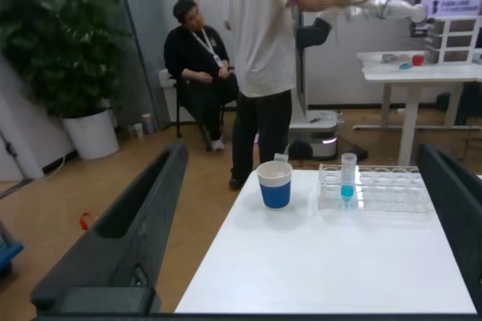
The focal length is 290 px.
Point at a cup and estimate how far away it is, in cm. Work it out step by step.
Position in the image: (275, 171)
Edges: (274, 161), (274, 209)
Apparent size = 209 − 161 = 48 px
Real size ≈ 10.6 cm
Distance from the camera = focal length × real size / apparent size = 290 × 10.6 / 48 = 64.0 cm
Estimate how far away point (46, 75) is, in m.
2.191
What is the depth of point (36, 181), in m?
2.399
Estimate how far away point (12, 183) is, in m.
2.392
